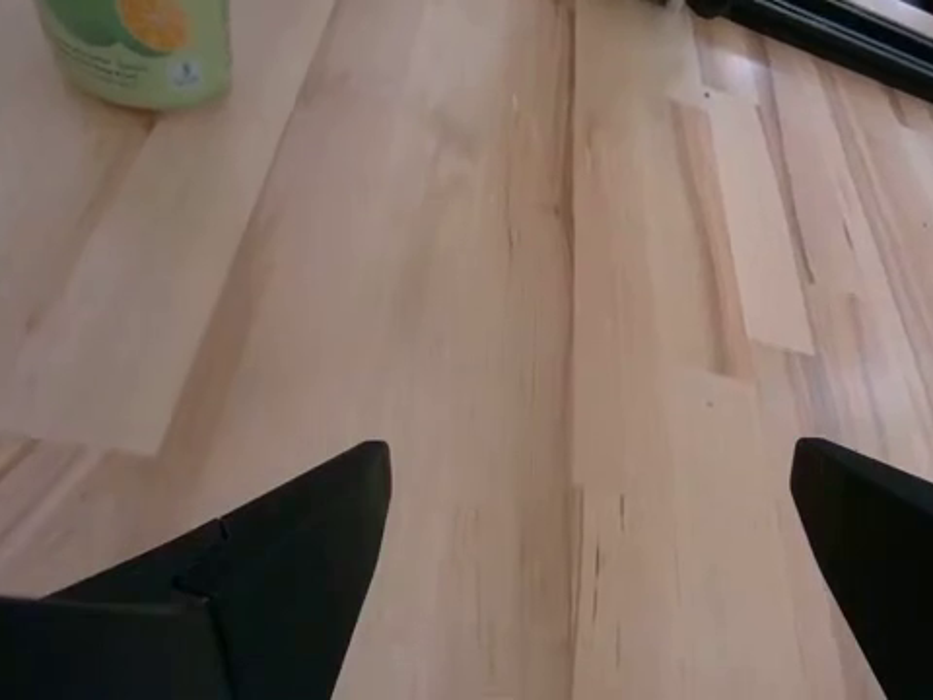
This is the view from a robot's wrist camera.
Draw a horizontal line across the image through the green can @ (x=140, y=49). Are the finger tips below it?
Yes
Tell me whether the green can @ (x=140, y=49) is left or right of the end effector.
Left
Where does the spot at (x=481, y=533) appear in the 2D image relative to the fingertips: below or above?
Below
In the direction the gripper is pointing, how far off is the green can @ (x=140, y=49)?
Around 6.5 inches
